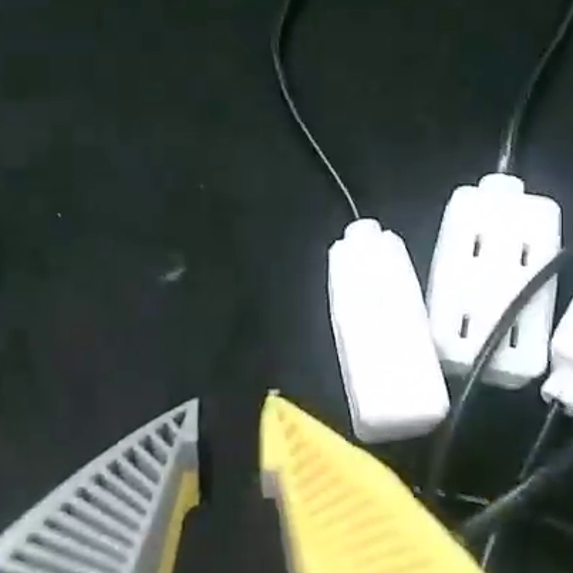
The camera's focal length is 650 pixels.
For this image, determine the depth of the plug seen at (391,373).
~14.5 cm.

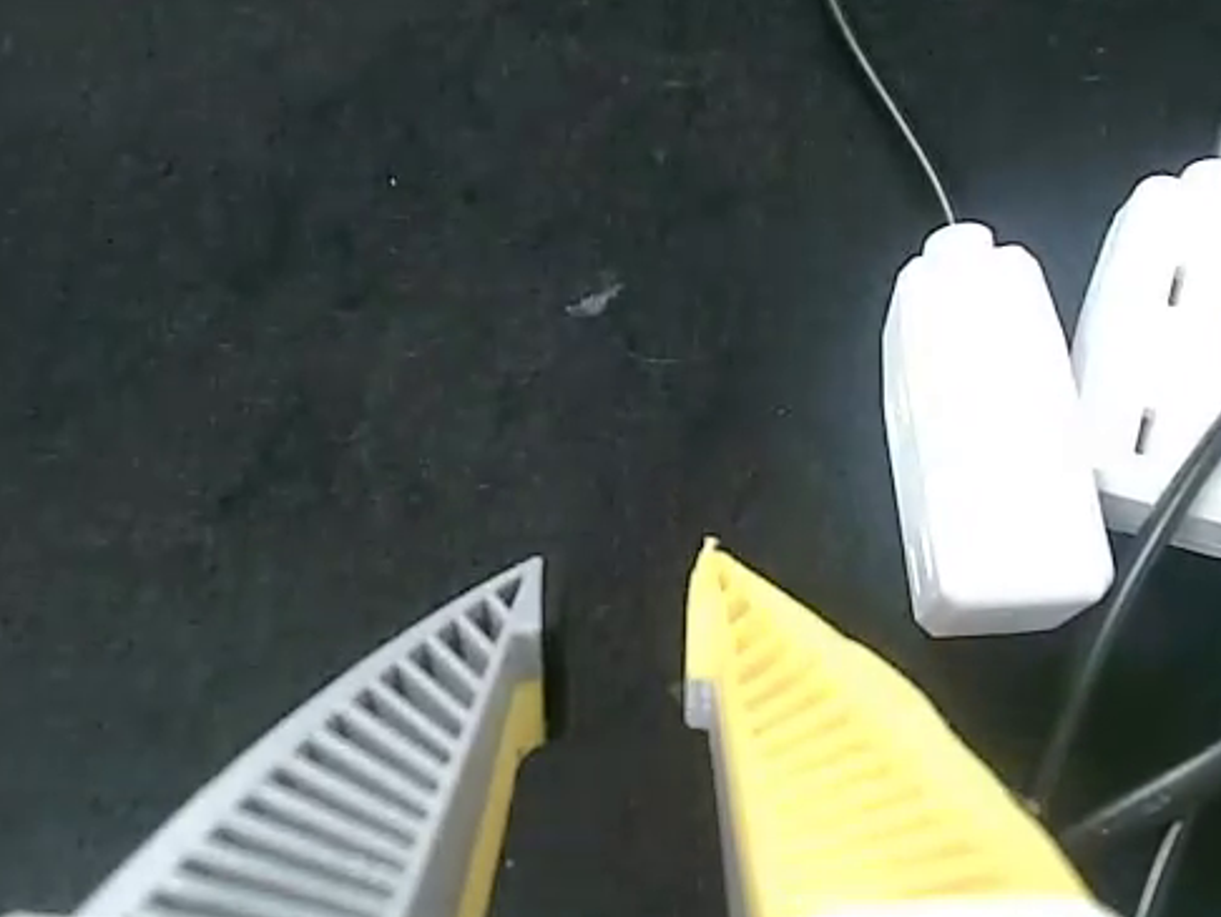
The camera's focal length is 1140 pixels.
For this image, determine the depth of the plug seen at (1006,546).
~13.5 cm.

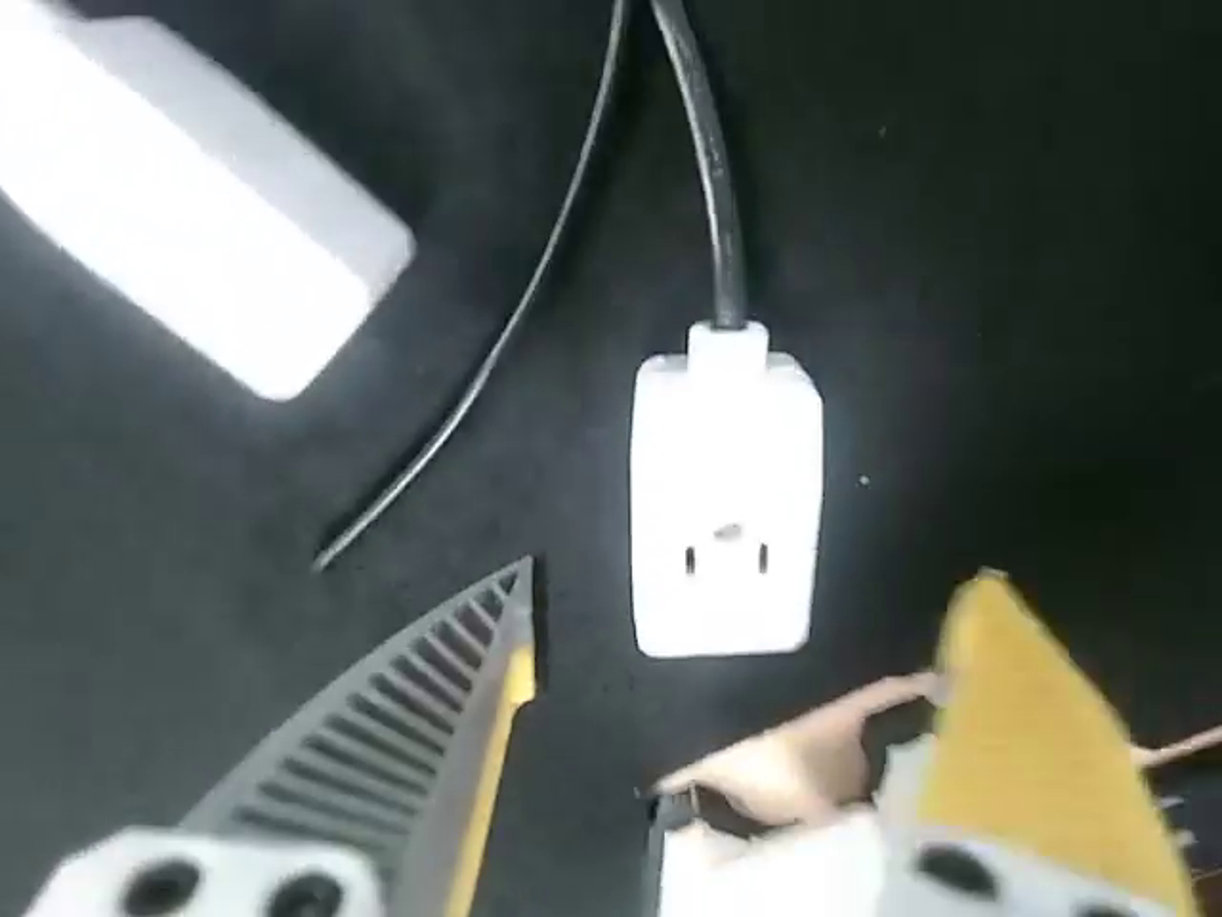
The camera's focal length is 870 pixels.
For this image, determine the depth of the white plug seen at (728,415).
~13.0 cm.

